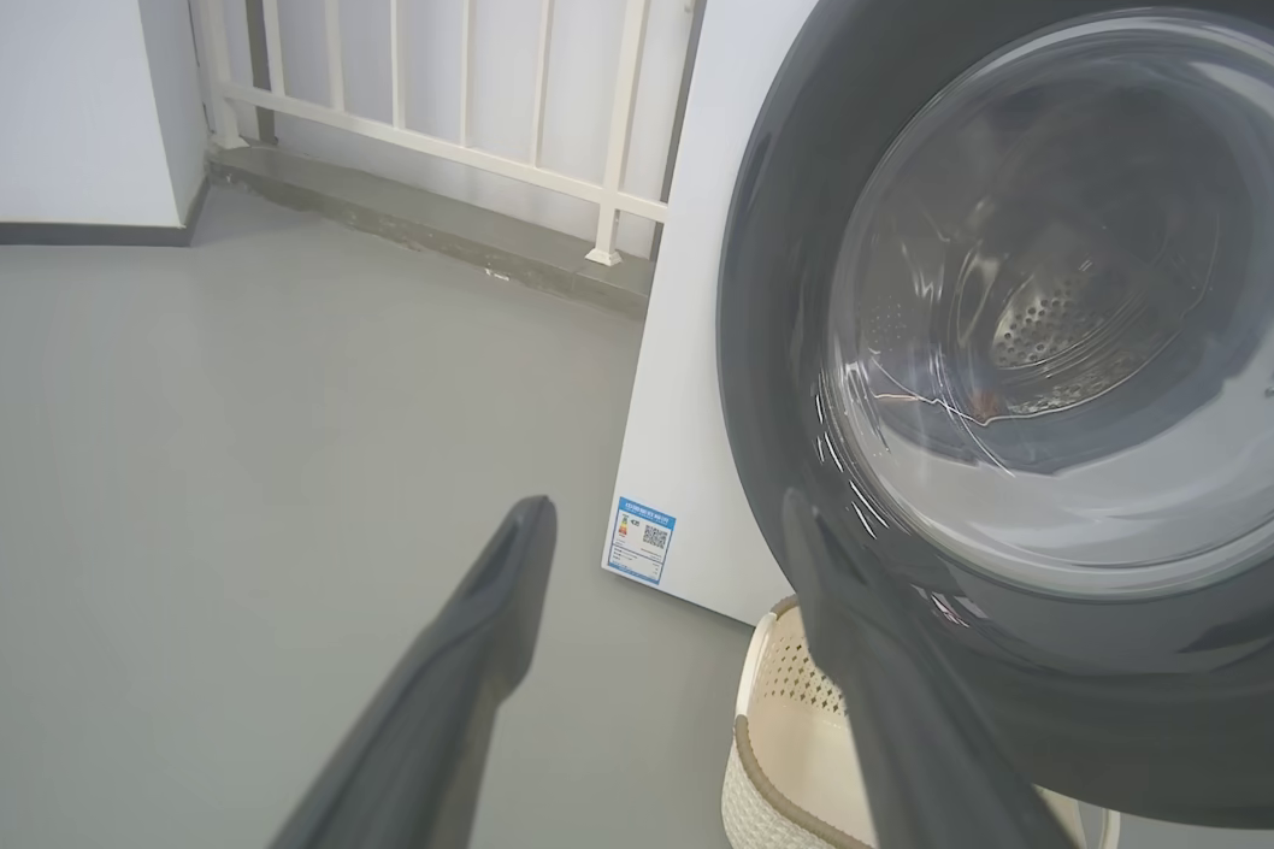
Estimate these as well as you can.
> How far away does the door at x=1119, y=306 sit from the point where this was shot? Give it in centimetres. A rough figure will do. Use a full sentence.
The z-distance from the camera to the door at x=1119, y=306 is 43 centimetres.
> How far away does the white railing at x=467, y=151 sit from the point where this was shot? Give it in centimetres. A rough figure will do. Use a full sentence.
The z-distance from the camera to the white railing at x=467, y=151 is 123 centimetres.
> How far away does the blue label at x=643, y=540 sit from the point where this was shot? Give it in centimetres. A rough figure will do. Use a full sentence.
The z-distance from the camera to the blue label at x=643, y=540 is 64 centimetres.
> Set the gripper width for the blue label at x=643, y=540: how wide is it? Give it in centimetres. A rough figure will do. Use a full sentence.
The estimated width of the blue label at x=643, y=540 is 7 centimetres.
